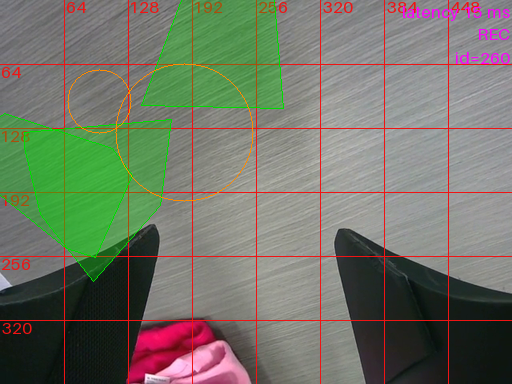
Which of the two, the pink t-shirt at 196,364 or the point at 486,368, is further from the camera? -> pink t-shirt at 196,364
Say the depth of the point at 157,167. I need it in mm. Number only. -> 307
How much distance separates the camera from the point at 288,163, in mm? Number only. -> 297
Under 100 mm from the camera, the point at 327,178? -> no
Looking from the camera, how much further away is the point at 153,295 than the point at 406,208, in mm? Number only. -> 65
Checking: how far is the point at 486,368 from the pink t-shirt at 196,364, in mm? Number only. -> 355
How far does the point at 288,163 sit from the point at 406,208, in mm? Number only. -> 123
